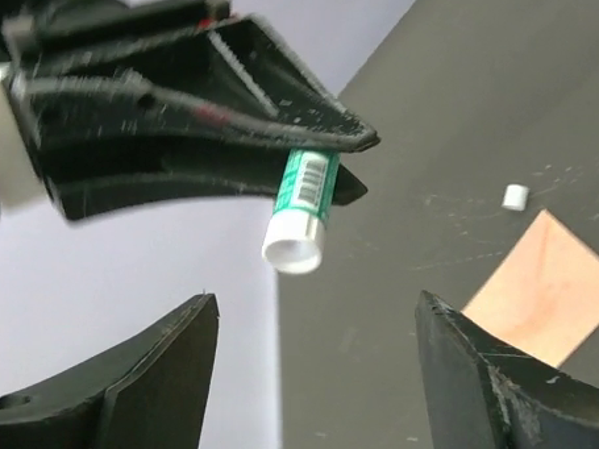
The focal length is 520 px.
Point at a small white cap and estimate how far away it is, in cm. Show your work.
Location: (294, 244)
Edges: (289, 273), (298, 209)
Size in the image = √((298 − 289)² + (273 − 209)²) = 65 px
True size ≈ 2.2 cm
Depth = focal length × true size / size in the image = 520 × 2.2 / 65 = 17.6 cm
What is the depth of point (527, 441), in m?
0.076
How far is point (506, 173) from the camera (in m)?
0.528
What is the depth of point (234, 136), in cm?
18.8
